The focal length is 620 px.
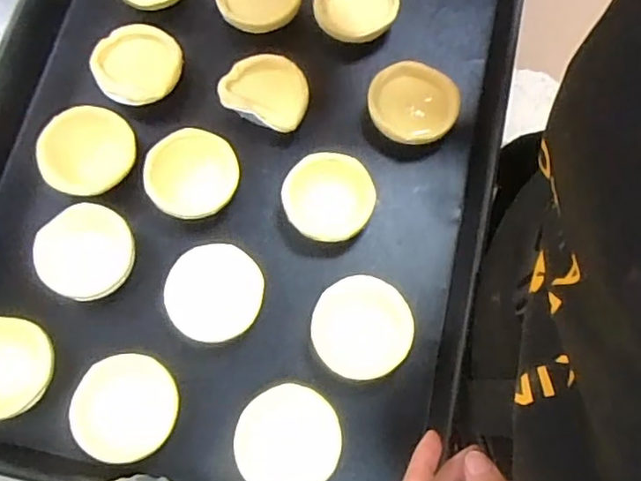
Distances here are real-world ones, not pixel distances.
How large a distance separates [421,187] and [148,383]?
0.254 meters

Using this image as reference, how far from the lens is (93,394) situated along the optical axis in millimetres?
433

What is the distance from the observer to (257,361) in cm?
46.8

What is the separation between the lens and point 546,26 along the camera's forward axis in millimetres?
1736

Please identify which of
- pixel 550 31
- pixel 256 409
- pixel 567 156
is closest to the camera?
pixel 567 156

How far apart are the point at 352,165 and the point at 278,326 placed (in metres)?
0.137

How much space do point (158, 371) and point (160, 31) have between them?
0.278m

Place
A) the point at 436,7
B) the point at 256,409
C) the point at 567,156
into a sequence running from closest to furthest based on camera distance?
1. the point at 567,156
2. the point at 256,409
3. the point at 436,7

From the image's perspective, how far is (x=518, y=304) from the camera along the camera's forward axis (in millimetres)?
338

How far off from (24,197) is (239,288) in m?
0.195

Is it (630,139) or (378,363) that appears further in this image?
(378,363)

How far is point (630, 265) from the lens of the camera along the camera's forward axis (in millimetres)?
171

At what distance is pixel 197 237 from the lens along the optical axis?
49.2cm

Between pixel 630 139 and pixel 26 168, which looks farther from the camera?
pixel 26 168

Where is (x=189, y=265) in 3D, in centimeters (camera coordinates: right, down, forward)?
(-9.7, 1.8, 46.2)

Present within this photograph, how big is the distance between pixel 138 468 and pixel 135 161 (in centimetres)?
23.0

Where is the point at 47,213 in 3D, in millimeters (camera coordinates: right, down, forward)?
(-213, -21, 492)

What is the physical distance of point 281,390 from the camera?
433mm

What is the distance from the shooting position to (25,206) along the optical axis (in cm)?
50.4

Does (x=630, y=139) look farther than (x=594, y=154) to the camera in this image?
No

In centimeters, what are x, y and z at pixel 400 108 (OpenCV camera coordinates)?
(6.5, -10.7, 49.9)

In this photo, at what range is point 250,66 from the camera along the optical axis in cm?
51.4
